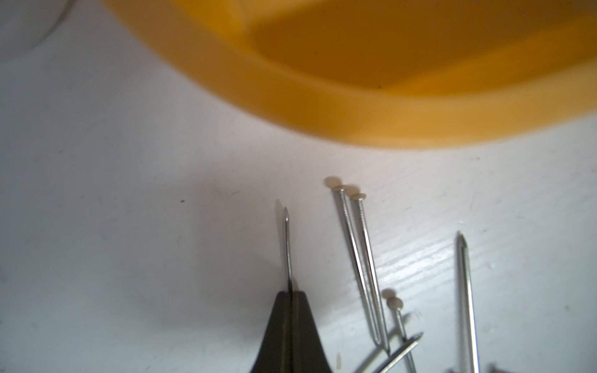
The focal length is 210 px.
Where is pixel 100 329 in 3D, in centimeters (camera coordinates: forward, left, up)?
(9.1, 8.5, -6.0)

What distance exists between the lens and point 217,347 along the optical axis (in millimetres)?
89

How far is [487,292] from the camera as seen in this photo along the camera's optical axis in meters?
0.084

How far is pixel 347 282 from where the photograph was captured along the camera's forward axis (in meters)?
0.083

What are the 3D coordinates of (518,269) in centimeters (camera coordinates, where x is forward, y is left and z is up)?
(8.2, -8.8, -3.2)

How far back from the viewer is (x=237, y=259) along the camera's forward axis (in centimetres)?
8.2

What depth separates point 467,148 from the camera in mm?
76

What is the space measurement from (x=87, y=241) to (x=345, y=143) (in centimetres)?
11.0

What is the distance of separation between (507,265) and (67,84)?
0.179 m

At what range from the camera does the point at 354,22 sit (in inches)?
2.94

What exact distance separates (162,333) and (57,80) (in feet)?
0.333

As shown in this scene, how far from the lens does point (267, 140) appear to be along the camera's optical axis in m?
0.078

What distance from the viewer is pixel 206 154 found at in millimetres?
79

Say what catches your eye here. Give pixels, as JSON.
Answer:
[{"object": "storage box", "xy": [355, 122]}]

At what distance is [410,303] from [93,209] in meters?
0.132
